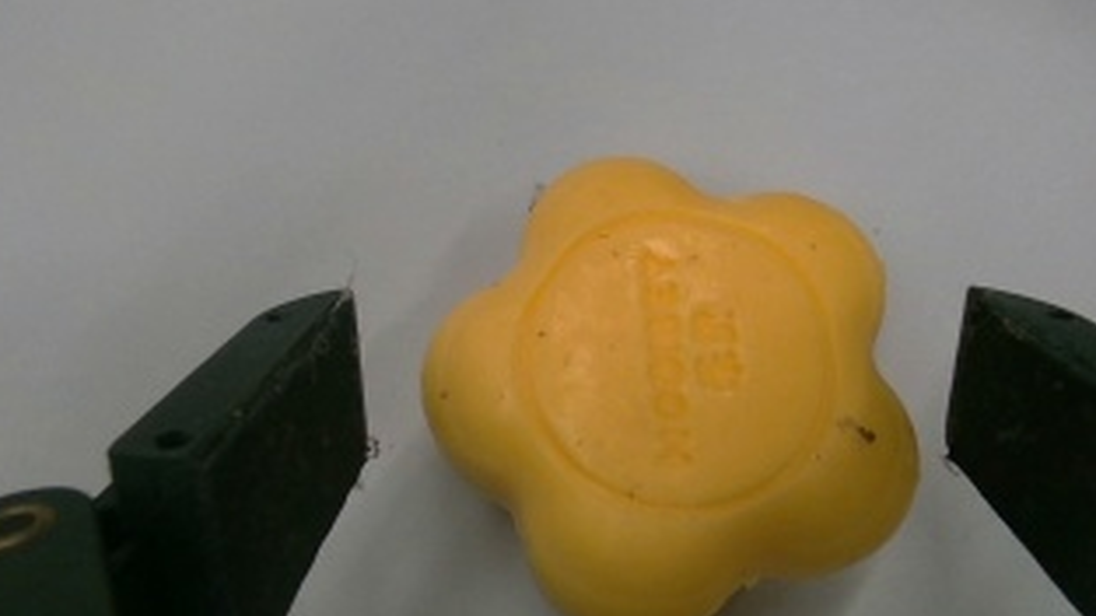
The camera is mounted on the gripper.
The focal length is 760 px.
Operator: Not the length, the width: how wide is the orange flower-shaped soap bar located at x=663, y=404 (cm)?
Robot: 5.9 cm
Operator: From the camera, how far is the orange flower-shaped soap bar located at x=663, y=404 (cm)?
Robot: 9.3 cm
